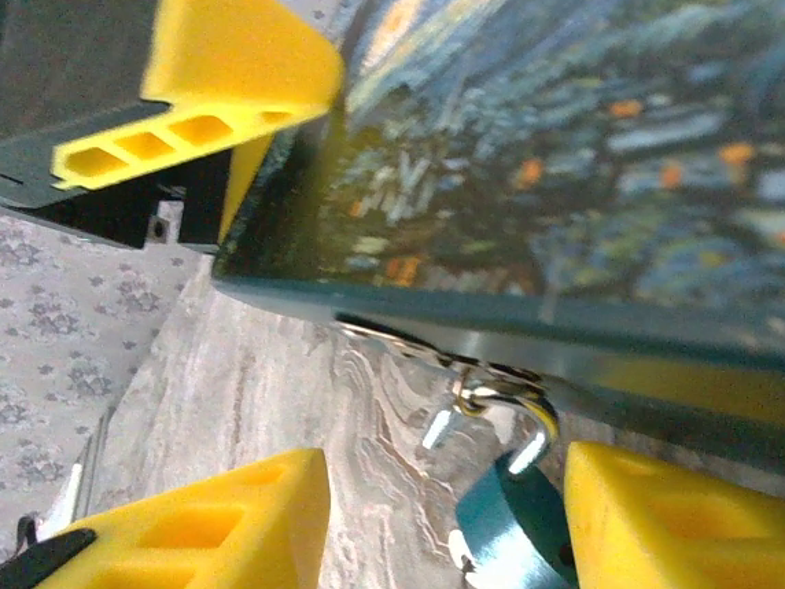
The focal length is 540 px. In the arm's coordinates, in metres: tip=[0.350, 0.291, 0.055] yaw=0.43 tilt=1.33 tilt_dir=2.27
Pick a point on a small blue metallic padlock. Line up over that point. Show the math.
Small blue metallic padlock: at (509, 533)
Going straight down, the gripper lands at: (509, 494)
Gap right in the picture ≈ -0.002 m
Gap up in the picture ≈ -0.007 m
Picture right, in the arm's axes = (cos(yaw), sin(yaw)) = (cos(0.43), sin(0.43)) = (0.909, 0.417)
Picture up, in the arm's axes = (-sin(yaw), cos(yaw)) = (-0.417, 0.909)
Move = gap right × picture right + gap up × picture up = -0.002 × (0.909, 0.417) + (-0.007) × (-0.417, 0.909) = (0.001, -0.007) m
Target = tip + move = (0.350, 0.291) + (0.001, -0.007) = (0.351, 0.284) m
Length of the move = √(0.001² + (-0.007)²) = 0.007 m
Lined up already (within 0.02 m)? 0.007 < 0.02, so yes
